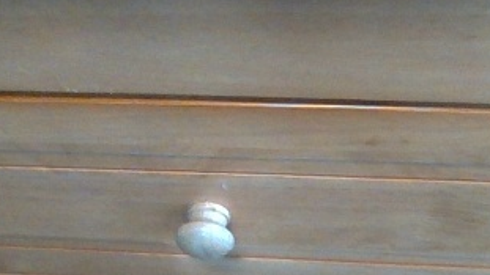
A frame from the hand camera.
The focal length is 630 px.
Find the distance between the round knob seen at (202, 238) and the camera. Answer in cm. Digits only.
Answer:
25.9
The round knob seen at (202, 238) — how wide is it in reality, in cm? Digits only.
Answer:
2.2
